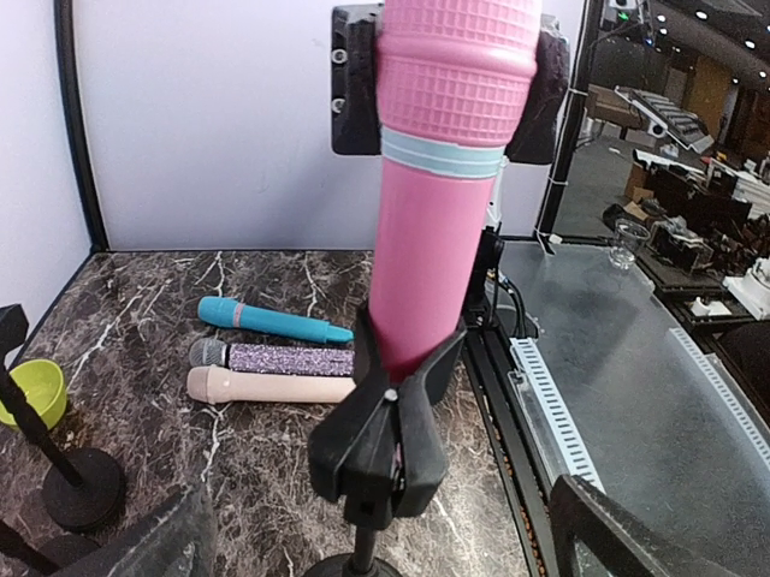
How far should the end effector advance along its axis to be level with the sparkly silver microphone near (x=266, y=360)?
362 mm from the fingertips.

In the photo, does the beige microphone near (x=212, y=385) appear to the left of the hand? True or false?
true

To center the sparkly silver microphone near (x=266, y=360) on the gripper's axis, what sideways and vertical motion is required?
The sideways and vertical offset from the gripper's axis to the sparkly silver microphone near (x=266, y=360) is 141 mm to the left and 197 mm down.

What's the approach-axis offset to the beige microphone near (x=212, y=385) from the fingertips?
About 311 mm along the axis.

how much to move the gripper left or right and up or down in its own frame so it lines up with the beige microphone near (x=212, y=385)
To center the beige microphone near (x=212, y=385) on the tool axis, the gripper moves 199 mm to the left and 203 mm down.

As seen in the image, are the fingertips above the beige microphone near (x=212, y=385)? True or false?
False.

